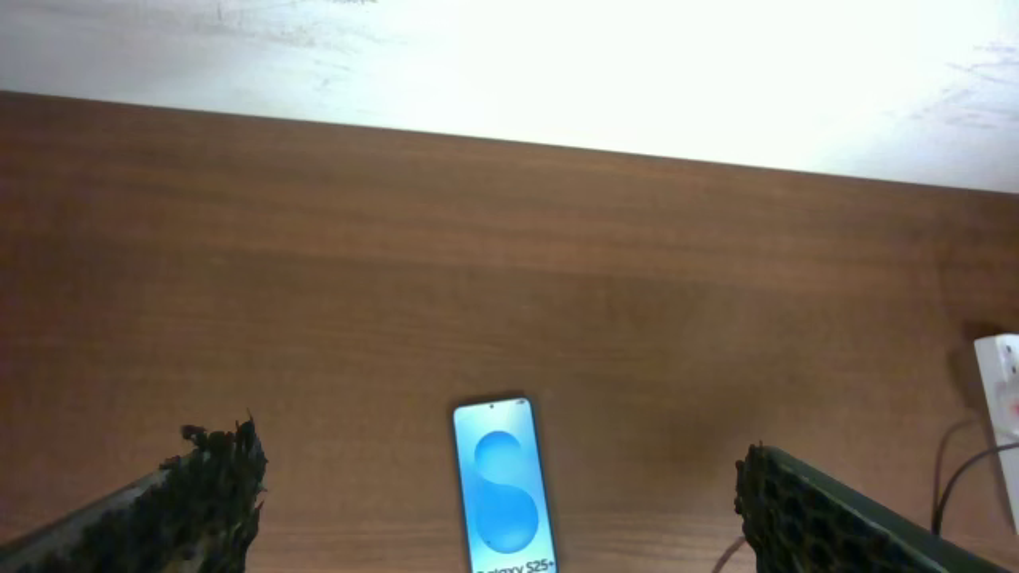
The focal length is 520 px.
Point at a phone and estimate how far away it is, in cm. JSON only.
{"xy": [507, 524], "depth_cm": 45.0}
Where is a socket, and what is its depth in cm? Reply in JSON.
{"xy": [995, 347], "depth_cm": 55.2}
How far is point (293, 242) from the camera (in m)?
0.504
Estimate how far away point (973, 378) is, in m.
0.564
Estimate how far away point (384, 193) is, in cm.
53.2
